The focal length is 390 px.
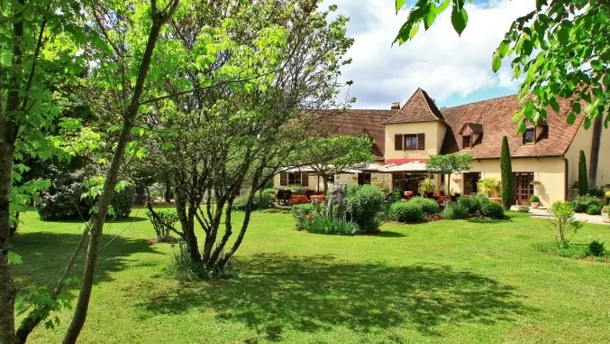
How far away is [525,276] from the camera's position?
8324mm

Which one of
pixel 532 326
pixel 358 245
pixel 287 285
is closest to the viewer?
pixel 532 326

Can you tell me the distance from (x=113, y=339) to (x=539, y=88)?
20.0 feet

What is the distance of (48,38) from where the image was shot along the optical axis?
2849 mm

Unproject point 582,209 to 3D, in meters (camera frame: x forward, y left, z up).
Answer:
(20.97, -15.15, -2.01)

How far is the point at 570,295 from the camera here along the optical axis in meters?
6.93

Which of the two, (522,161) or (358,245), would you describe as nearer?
(358,245)

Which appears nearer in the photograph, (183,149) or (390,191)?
(183,149)

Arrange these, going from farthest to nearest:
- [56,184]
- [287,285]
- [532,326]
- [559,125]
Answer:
[559,125] → [56,184] → [287,285] → [532,326]

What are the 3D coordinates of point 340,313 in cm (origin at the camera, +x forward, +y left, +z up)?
(614, -56, -222)

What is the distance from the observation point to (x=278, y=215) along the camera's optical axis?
21532 millimetres

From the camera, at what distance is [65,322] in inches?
230

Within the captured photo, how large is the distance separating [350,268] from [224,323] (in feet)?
13.7

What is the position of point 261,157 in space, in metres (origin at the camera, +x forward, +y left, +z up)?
(7.94, 0.88, 0.30)

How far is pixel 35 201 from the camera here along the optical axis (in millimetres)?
3790

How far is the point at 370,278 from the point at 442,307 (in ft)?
6.88

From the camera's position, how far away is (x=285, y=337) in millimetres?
5249

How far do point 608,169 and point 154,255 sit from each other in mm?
26298

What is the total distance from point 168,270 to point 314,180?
2520cm

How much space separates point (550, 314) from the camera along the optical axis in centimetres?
596

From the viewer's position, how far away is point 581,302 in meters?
6.57

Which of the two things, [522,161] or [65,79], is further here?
[522,161]

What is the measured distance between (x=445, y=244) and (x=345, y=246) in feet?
10.8
